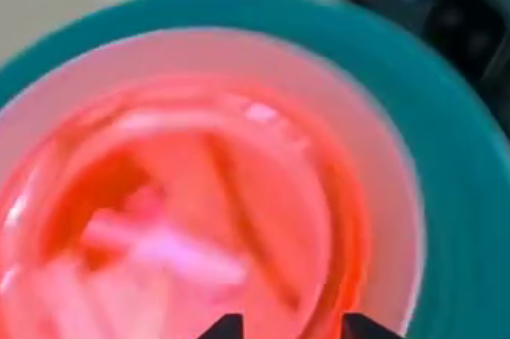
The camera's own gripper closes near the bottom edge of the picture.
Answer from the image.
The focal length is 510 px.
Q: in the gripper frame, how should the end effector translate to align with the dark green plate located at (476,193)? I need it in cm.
right 7.5 and up 1.0
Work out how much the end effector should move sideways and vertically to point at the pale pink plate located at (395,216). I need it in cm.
right 4.4 and up 0.3
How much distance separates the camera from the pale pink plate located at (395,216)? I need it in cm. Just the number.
18.2
